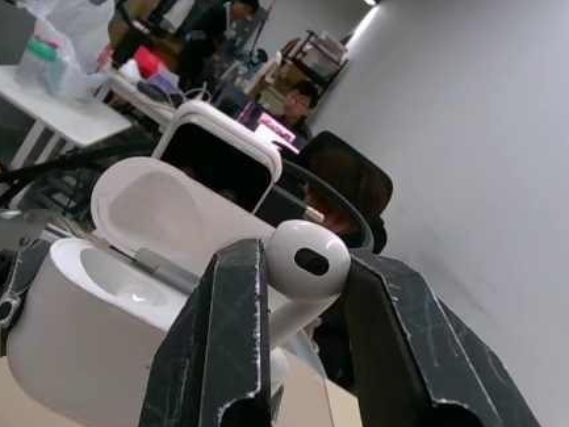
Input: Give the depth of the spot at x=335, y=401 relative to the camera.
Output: 70.3 cm
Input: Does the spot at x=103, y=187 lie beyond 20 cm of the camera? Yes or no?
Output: No
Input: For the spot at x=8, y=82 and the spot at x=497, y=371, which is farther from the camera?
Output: The spot at x=8, y=82
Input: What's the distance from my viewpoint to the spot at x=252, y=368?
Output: 6.0 cm
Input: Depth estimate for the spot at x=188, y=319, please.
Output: 7.0 cm
